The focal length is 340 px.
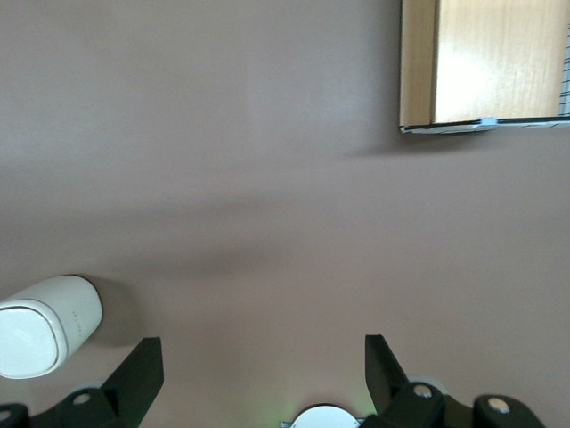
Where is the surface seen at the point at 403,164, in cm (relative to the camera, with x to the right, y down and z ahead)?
(20.0, -8.8, 60.0)

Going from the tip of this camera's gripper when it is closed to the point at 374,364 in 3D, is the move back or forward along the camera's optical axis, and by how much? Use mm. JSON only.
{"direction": "back", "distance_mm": 32}

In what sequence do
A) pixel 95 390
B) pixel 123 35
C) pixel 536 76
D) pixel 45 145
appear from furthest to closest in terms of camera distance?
1. pixel 45 145
2. pixel 123 35
3. pixel 536 76
4. pixel 95 390

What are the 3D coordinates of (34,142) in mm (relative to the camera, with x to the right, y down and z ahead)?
(-449, -128, 599)

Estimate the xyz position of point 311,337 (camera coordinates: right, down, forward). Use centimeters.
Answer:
(4.3, 24.1, 67.2)

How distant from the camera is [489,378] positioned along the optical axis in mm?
687

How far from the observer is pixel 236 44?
563mm

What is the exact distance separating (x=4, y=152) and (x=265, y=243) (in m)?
0.49

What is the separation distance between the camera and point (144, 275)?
2.127ft

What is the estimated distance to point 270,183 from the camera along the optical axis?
24.01 inches

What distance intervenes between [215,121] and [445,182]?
41.6 cm

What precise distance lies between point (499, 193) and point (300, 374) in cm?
51.1

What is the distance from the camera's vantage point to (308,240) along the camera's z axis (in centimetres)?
63.1

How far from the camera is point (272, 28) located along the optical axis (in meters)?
0.56

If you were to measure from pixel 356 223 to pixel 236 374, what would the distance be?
38.8 centimetres

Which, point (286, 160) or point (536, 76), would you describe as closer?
point (536, 76)

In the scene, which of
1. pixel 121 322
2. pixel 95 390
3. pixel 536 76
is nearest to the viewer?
pixel 95 390

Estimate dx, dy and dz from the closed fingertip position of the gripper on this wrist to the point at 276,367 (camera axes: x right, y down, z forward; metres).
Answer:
(-0.015, 0.254, 0.531)

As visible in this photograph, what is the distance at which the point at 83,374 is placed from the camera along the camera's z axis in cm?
69.5

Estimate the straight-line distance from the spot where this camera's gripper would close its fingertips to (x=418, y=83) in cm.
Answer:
46.7

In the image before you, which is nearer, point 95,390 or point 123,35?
point 95,390

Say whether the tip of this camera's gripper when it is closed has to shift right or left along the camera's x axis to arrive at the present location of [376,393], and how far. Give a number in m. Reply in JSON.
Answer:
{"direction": "right", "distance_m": 0.042}

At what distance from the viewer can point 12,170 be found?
610 mm

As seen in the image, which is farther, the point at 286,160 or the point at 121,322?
the point at 121,322

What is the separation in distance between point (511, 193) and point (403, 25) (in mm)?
346

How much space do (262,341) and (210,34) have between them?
0.56m

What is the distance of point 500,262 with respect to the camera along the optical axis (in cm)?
63.6
